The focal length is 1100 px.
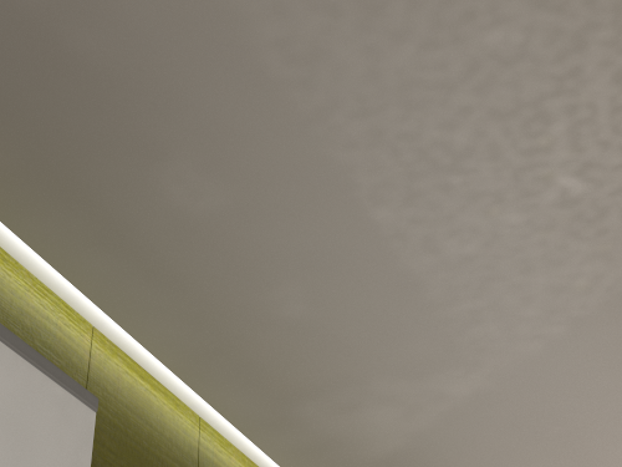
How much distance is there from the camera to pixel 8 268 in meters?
2.50

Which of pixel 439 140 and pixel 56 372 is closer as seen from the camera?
pixel 56 372

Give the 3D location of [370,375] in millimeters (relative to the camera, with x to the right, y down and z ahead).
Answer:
(157, 373, 2910)

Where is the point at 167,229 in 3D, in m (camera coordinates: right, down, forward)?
(-0.30, -0.01, 2.40)

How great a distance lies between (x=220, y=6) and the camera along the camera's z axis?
6.28 ft

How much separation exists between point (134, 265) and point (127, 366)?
0.45 meters

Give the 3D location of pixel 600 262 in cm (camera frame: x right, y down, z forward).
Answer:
(68, 7, 254)

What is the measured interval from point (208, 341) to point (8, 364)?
1.16 m

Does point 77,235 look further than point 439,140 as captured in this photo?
Yes

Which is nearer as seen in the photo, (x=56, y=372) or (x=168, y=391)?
(x=56, y=372)

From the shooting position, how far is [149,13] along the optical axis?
6.31ft

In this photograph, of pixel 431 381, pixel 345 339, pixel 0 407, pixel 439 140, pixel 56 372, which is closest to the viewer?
pixel 0 407

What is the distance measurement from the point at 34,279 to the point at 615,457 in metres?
1.85

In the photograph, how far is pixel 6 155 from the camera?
86.5 inches

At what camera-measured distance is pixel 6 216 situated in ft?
7.69

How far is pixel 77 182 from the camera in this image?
7.44ft

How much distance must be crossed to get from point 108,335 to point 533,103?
1.25 meters

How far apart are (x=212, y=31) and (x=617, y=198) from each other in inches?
38.3

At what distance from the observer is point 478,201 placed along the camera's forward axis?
235cm

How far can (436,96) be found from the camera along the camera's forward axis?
2.10 m

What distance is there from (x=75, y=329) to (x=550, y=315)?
1.15 meters

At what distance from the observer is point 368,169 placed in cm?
226

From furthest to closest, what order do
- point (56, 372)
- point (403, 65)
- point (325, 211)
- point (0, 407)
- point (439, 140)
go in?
point (325, 211), point (439, 140), point (403, 65), point (56, 372), point (0, 407)
